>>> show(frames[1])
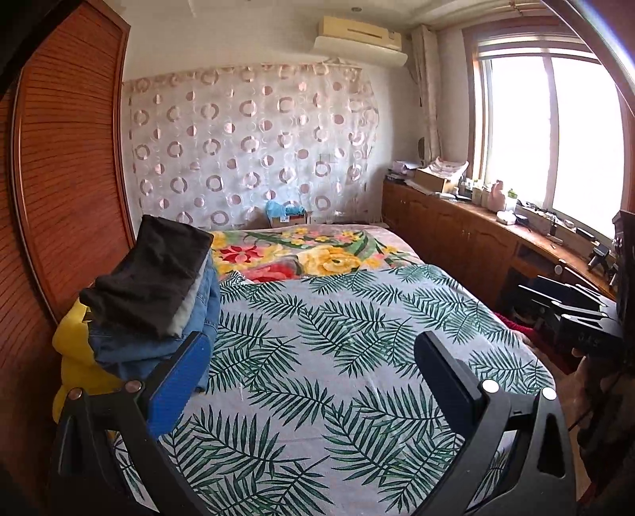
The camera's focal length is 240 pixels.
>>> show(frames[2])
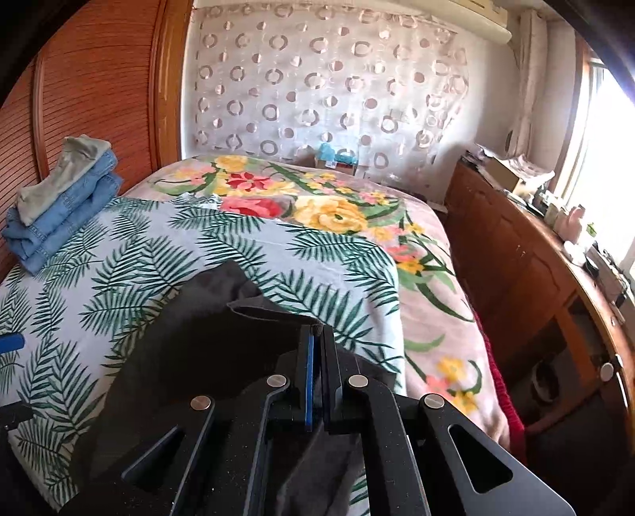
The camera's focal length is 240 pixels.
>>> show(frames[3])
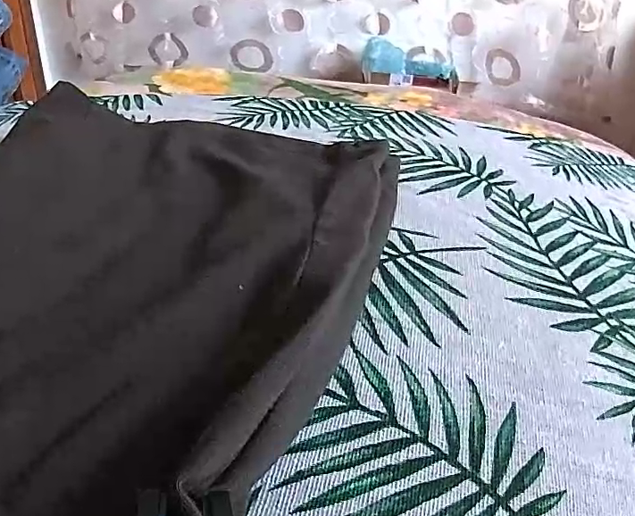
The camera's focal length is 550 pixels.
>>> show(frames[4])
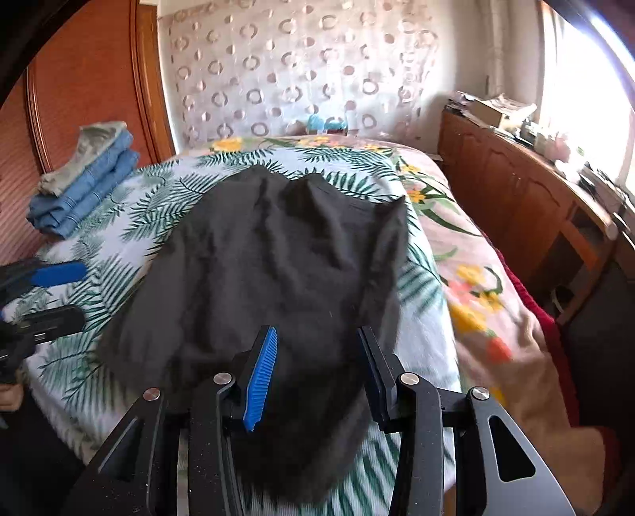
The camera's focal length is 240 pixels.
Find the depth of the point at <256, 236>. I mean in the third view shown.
21.2 centimeters

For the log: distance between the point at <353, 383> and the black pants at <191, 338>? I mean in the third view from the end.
15.7 centimeters

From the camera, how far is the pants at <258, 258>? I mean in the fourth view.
19.7 centimeters

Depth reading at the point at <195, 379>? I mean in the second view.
15.8 centimeters

